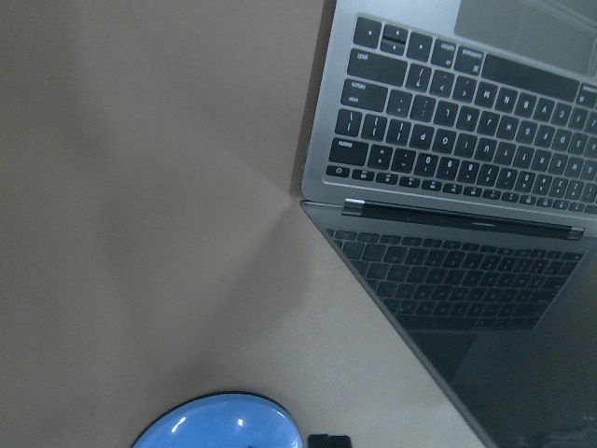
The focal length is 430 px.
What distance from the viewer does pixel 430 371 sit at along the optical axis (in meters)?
0.15

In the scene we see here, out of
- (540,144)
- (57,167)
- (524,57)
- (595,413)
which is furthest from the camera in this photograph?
(540,144)

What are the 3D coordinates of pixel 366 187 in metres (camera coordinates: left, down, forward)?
(-0.047, -0.028, 0.304)

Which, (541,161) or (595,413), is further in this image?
(541,161)

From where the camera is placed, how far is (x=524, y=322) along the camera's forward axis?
0.645 ft

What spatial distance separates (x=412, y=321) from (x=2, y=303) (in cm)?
23.8

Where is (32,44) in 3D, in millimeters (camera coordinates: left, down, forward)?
(139, -95, 225)

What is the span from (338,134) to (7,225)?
204mm

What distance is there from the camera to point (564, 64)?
0.33 metres

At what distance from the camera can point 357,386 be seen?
0.37 metres

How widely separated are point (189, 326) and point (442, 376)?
201 millimetres

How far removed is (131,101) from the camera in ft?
0.81

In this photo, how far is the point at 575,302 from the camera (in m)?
0.23

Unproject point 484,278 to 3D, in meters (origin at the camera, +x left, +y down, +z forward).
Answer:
(-0.101, 0.028, 0.236)

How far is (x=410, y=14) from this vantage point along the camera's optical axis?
27.6cm

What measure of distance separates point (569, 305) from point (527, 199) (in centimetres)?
14.8

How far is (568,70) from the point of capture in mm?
327

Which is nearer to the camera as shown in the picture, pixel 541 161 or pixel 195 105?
pixel 195 105

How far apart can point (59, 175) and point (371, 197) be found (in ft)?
0.65

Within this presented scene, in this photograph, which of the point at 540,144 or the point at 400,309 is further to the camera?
the point at 540,144

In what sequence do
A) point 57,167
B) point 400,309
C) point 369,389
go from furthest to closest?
1. point 369,389
2. point 57,167
3. point 400,309

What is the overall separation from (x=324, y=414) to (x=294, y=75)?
271mm

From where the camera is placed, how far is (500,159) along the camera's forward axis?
1.086 feet
